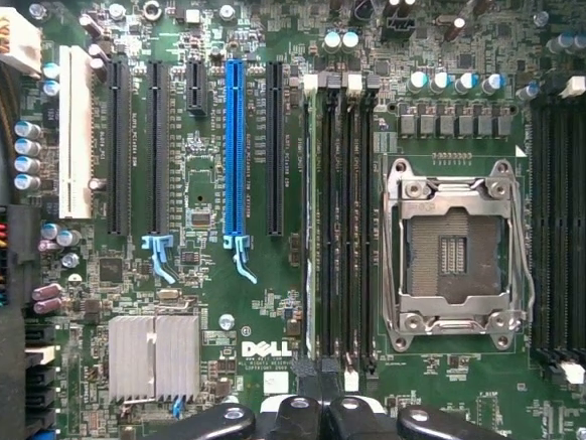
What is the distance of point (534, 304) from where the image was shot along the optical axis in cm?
21.1

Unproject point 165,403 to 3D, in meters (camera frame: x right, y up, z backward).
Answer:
(-0.068, -0.098, -0.209)

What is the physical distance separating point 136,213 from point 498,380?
21.6 centimetres

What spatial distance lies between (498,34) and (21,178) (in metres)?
0.265

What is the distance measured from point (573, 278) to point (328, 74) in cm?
17.2

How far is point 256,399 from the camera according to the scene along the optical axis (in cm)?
21.1

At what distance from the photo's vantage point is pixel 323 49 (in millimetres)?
214

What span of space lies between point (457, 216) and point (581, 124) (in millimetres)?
85

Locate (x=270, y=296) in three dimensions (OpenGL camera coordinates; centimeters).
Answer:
(-1.2, -4.1, -21.2)

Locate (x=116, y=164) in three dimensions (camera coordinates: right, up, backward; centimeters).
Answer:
(-9.0, 2.8, -20.2)

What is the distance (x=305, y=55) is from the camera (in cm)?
21.4

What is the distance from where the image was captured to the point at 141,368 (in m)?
0.201

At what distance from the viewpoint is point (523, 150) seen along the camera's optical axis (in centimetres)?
21.5

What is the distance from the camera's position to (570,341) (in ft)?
0.693

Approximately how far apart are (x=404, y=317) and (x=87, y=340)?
0.169 m

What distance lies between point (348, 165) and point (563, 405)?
17.8cm

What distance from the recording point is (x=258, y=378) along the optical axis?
8.33 inches

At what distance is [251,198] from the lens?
0.213 metres
